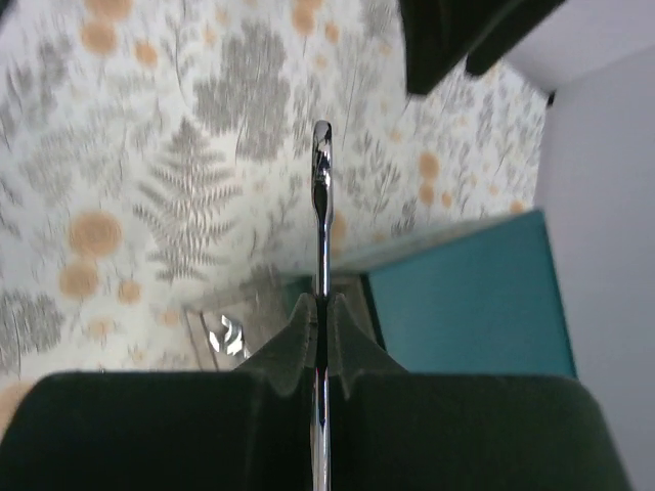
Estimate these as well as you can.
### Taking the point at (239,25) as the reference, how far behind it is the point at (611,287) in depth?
13.2 centimetres

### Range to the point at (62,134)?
33.5 centimetres

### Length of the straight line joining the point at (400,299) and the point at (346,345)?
21.5 centimetres

